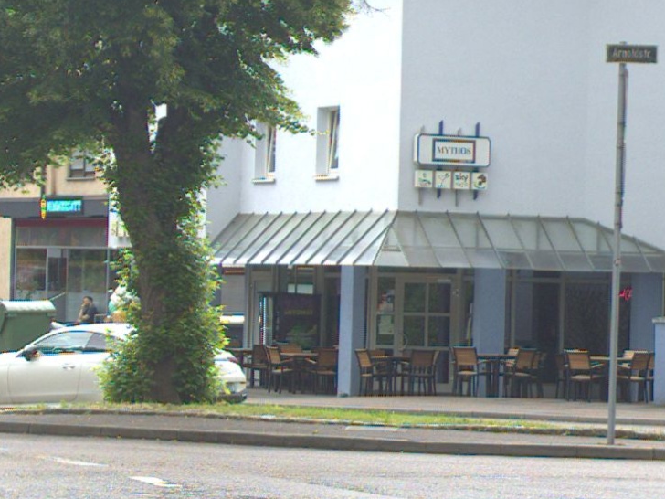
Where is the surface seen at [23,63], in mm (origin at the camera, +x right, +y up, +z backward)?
(-3725, 2222, -37767)

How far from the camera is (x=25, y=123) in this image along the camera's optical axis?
38325mm

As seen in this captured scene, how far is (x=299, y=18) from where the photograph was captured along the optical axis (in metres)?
38.7

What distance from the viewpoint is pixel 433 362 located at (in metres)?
61.5

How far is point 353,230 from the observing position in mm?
58421

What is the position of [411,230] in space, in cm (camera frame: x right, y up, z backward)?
(142, 34, -5613)

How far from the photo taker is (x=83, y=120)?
3839cm

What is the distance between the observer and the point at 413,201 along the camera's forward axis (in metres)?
56.9

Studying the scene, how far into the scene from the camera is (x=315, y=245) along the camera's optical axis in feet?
192

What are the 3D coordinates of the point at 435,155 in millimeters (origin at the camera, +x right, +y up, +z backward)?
(1861, 1674, -56533)

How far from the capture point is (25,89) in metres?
37.9

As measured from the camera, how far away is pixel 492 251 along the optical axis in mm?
56213
